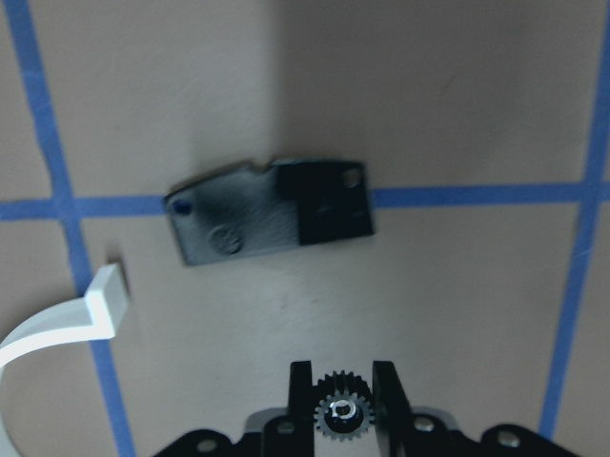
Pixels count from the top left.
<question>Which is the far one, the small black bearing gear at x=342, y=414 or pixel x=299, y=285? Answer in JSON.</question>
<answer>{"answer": "pixel x=299, y=285"}</answer>
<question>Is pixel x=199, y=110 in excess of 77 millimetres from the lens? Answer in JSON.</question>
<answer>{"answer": true}</answer>
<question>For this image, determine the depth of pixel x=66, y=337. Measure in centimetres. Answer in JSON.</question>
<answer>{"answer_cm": 20.4}</answer>
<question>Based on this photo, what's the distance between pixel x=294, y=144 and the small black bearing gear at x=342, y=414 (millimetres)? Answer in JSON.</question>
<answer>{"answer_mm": 109}</answer>
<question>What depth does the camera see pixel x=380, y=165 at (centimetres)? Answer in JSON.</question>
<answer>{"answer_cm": 19.5}</answer>
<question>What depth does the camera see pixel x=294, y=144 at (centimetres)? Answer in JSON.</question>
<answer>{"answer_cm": 19.1}</answer>
